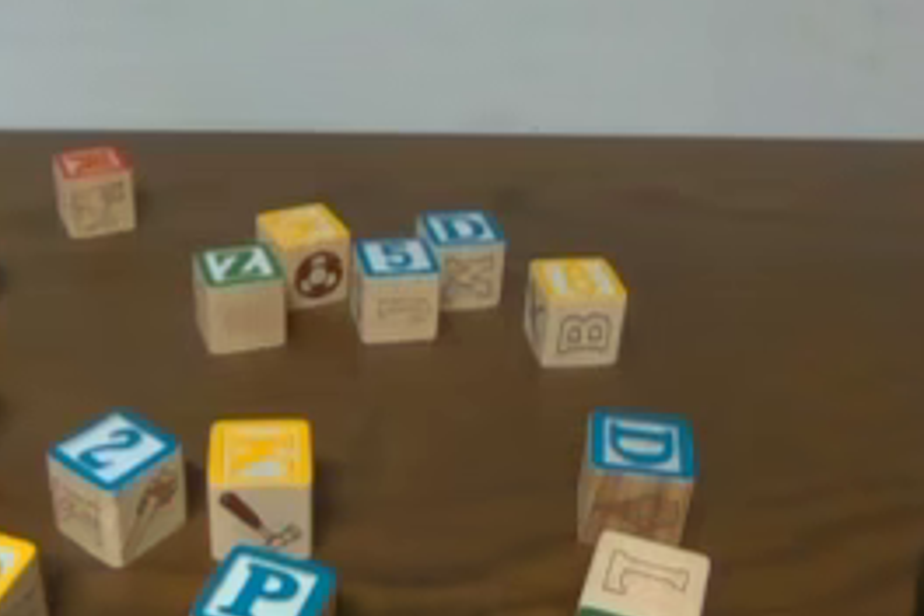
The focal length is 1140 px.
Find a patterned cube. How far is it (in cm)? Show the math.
Location: (113, 467)
Opposite edges: (62, 525), (177, 446)
Span in pixels = √((177 - 62)² + (525 - 446)²) = 140 px
Real span ≈ 4.3 cm
Distance from the camera = focal length · real span / span in pixels = 1140 · 4.3 / 140 = 35.0 cm
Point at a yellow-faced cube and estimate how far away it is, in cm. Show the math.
Location: (572, 306)
Opposite edges: (575, 260), (575, 365)
Span in pixels = 365 - 260 = 105 px
Real span ≈ 4.0 cm
Distance from the camera = focal length · real span / span in pixels = 1140 · 4.0 / 105 = 43.4 cm
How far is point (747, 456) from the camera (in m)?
0.397
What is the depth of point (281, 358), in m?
0.440
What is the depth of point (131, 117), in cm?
62.1
